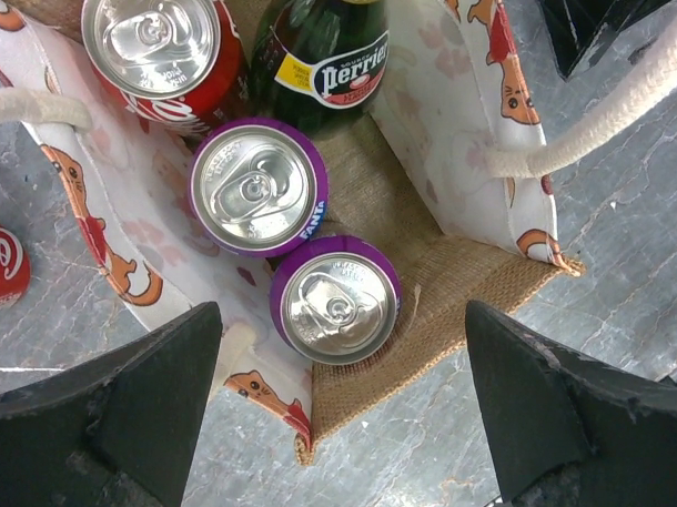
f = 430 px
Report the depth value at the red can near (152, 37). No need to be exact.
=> 17 cm
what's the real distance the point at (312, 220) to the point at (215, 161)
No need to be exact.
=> 5 cm
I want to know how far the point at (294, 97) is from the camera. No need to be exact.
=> 19 cm
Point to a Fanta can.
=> (255, 186)
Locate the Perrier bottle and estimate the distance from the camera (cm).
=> (330, 53), 16 cm
